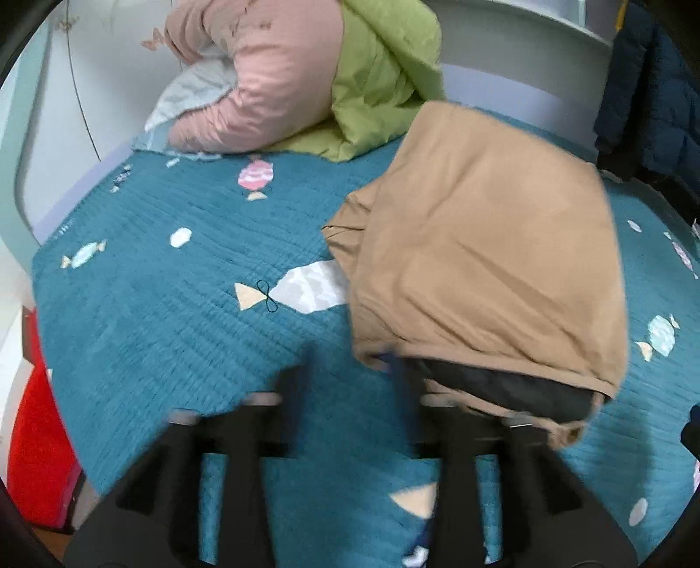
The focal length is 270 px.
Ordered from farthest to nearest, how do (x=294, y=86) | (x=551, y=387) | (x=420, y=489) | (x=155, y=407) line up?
(x=294, y=86) > (x=155, y=407) > (x=420, y=489) > (x=551, y=387)

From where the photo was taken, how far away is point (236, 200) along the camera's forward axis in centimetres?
38.0

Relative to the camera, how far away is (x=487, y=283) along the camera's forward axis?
0.482ft

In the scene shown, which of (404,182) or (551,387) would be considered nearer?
(551,387)

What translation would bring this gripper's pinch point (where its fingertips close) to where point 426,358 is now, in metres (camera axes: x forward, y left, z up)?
(0.011, -0.043, -0.009)

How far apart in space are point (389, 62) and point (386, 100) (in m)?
0.088

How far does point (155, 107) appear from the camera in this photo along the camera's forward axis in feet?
1.341

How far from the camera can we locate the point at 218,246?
12.66 inches

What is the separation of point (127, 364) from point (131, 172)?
2.006 feet

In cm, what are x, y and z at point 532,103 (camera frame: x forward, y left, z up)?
(54.7, -56.5, 55.3)

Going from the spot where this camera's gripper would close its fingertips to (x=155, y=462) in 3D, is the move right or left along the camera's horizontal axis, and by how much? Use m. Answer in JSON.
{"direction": "left", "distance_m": 0.054}

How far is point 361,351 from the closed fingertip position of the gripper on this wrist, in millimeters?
29

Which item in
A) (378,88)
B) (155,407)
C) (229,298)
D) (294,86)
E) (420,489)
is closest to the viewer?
(420,489)

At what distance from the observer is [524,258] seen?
14.8cm

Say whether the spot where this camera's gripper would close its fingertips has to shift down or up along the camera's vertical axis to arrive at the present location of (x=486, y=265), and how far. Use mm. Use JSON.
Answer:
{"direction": "up", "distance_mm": 44}

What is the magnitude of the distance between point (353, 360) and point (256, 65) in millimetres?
415

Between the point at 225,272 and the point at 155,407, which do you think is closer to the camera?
the point at 155,407

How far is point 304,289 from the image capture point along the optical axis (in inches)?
10.81

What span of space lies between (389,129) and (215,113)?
0.328 meters

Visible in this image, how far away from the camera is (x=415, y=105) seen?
0.520 m

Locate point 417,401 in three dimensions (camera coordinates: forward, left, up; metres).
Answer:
(0.080, -0.022, -0.040)

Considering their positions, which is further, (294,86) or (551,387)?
(294,86)

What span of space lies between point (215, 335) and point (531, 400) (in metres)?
0.274

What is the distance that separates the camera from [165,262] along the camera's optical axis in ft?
1.012

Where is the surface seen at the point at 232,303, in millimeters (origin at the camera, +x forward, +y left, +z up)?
(266, 125, -24)

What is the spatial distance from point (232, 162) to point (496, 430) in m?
0.562

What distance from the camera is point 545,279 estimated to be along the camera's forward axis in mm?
139
